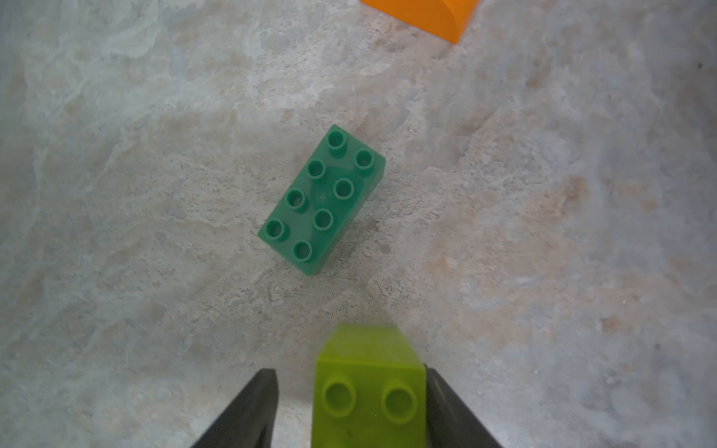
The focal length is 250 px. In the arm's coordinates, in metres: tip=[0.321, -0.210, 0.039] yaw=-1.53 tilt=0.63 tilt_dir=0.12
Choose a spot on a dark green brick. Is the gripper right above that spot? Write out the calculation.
Dark green brick: pixel (322, 200)
Where the gripper would land: (349, 377)
Offset right in the picture ≈ -0.012 m
Offset up in the picture ≈ 0.067 m
Picture right, in the arm's axes = (cos(yaw), sin(yaw)) = (cos(-1.53), sin(-1.53)) = (0.041, -0.999)
Picture up, in the arm's axes = (-sin(yaw), cos(yaw)) = (0.999, 0.041)
Move = offset right · picture right + offset up · picture up = -0.012 · (0.041, -0.999) + 0.067 · (0.999, 0.041) = (0.066, 0.015) m
Goal = tip + move = (0.321, -0.210) + (0.066, 0.015) = (0.387, -0.195) m
Length of the move = √(0.066² + 0.015²) = 0.068 m
Lined up (within 0.02 m)? 0.068 ≥ 0.02, so no
